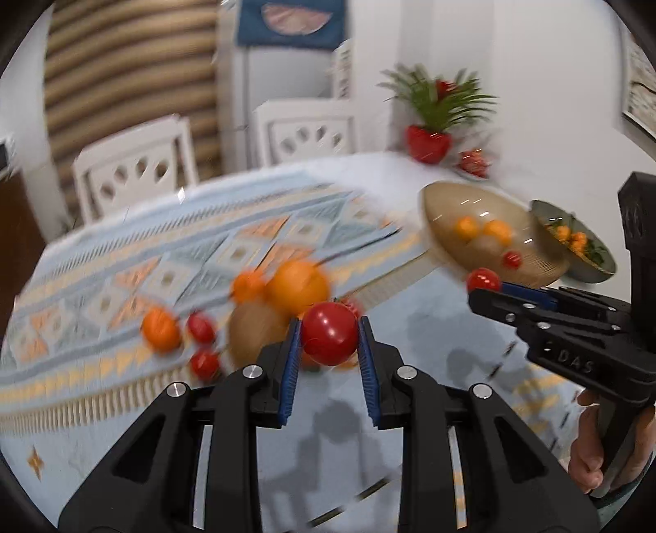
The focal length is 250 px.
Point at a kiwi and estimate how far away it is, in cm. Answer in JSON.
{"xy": [256, 324], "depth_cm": 18.6}
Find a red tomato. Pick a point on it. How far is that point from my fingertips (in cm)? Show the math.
Where the fingertips would meet: at (327, 328), depth ≈ 13.1 cm
Red tomato: at (329, 328), depth ≈ 10.7 cm
Forward = object depth − fingertip depth = 10.7 − 13.1 = -2.4 cm
Right of the fingertips ≈ 0.1 cm
Down from the fingertips ≈ -0.6 cm
Distance = √(forward² + right² + down²) = √((-2.4)² + 0.1² + (-0.6)²) = 2.5 cm
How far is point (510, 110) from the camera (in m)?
0.515
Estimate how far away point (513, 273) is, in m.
0.292
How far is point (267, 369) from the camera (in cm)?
8.0
